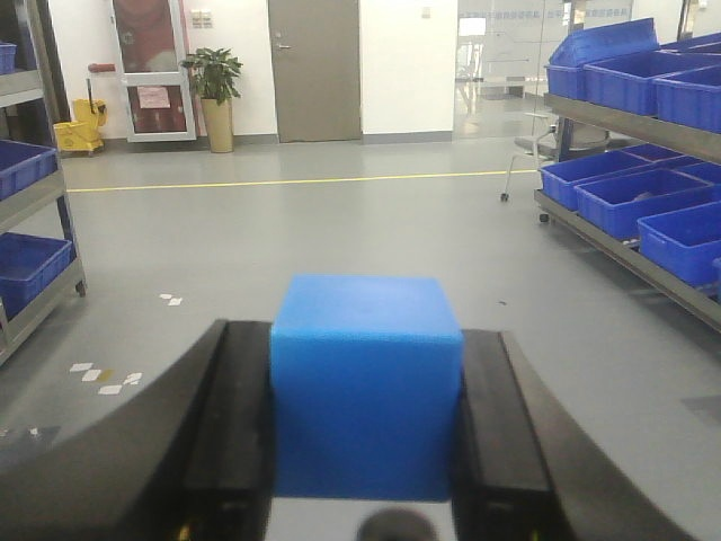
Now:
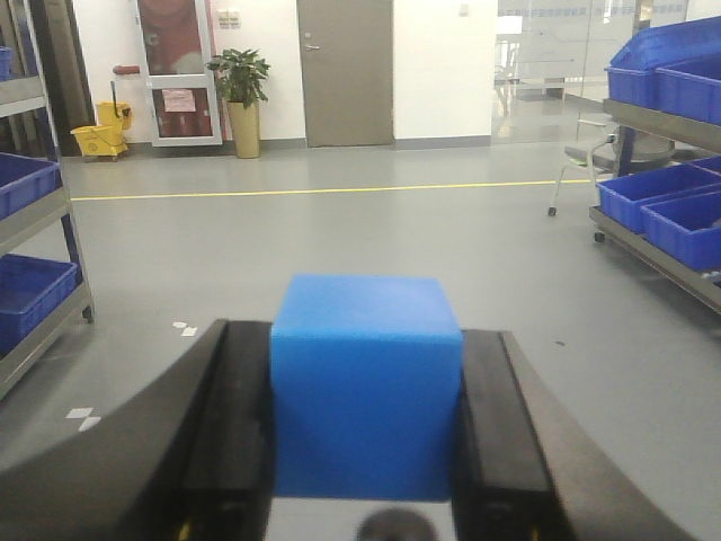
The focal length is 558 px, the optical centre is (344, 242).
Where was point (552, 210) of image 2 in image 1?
[504, 195]
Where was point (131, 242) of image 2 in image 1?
[114, 228]
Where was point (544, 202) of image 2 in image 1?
[498, 189]
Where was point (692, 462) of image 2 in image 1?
[604, 388]
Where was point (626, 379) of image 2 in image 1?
[557, 329]
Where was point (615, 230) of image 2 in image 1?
[556, 210]
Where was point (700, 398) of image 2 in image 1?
[616, 341]
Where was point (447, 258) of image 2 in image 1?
[409, 237]
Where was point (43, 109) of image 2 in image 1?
[40, 100]
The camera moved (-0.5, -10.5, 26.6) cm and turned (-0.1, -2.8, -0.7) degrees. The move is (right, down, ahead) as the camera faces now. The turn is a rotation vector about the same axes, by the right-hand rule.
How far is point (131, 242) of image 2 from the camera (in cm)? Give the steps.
Same point in image 1: (114, 228)
Lens distortion: small
Corrected for the turn = (114, 228) rotated by (0.1, 2.8, 0.7) degrees = (145, 225)
Disparity in y = 225 − 242 = -17 px
Pixels from centre = 225 − 242 = -17 px
Depth = (focal length × move down − pixels from centre × move ahead) ÷ disparity = (558 × (-10.5) − (-17) × 26.6) ÷ (-17) = (-5859 − (-452.2)) ÷ (-17) = -5406.8 ÷ (-17) = 318.0 cm
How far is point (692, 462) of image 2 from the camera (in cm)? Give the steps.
Same point in image 1: (604, 388)
Lens distortion: small
Corrected for the turn = (604, 388) rotated by (0.1, 2.8, 0.7) degrees = (636, 394)
Disparity in y = 394 − 462 = -68 px
Pixels from centre = 394 − 242 = 152 px
Depth = (focal length × move down − pixels from centre × move ahead) ÷ disparity = (558 × (-10.5) − 152 × 26.6) ÷ (-68) = (-5859 − 4043.2) ÷ (-68) = -9902.2 ÷ (-68) = 145.6 cm
